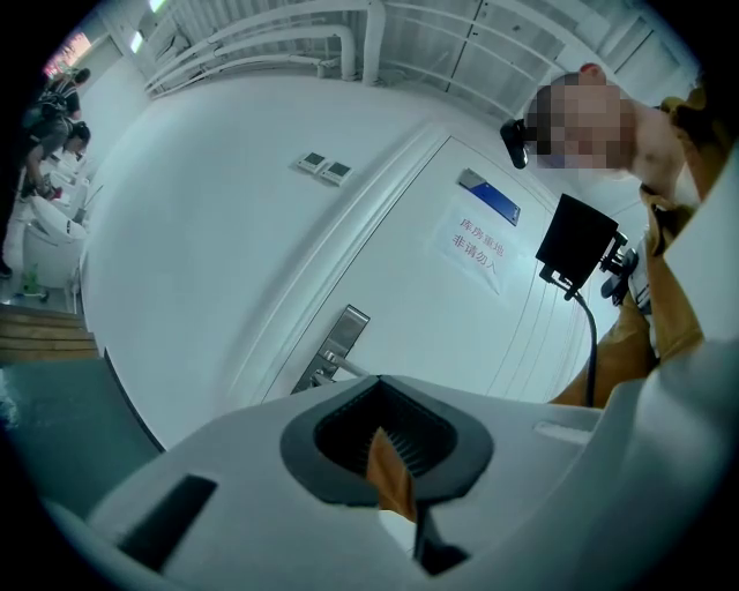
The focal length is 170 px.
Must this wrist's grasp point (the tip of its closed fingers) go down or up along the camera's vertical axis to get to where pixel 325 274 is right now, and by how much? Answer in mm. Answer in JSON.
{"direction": "up", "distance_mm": 108}

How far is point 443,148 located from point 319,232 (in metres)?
0.633

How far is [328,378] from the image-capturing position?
1.378ft

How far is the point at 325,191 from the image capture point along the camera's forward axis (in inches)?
19.47

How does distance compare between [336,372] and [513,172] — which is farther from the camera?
[513,172]

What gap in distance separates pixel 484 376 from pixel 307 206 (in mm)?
758

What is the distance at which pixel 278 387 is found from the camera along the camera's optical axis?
412 millimetres

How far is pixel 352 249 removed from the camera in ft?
1.549

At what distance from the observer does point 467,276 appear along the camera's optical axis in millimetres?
490

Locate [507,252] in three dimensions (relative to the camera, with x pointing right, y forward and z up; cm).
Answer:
(48.2, 51.7, 15.1)

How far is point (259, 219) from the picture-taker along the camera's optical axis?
468 mm

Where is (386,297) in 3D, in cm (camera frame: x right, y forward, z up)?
(4.0, 46.5, -0.7)

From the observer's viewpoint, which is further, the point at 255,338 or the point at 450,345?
the point at 450,345

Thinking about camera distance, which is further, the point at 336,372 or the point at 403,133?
the point at 403,133

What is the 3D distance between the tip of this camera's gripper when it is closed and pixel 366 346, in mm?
346

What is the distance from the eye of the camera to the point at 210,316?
41.8 centimetres

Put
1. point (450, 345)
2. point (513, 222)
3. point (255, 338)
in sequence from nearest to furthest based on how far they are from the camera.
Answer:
point (255, 338), point (450, 345), point (513, 222)

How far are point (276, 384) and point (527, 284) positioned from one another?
87.7 centimetres

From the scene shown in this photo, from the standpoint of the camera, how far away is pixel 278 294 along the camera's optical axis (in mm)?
430

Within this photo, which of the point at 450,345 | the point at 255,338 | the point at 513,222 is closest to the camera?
the point at 255,338

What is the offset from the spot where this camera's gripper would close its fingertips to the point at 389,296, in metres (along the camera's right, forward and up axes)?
(0.042, 0.357, 0.050)

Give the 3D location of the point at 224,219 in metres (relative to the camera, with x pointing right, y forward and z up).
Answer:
(-0.496, 0.460, 0.254)

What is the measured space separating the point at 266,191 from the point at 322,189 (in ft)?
0.655

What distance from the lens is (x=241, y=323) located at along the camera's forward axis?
42.3cm

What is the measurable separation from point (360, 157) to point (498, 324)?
0.729 metres

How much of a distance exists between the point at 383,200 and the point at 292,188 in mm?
300

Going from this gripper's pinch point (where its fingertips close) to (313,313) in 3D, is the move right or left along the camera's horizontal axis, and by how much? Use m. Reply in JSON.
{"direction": "left", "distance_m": 0.160}
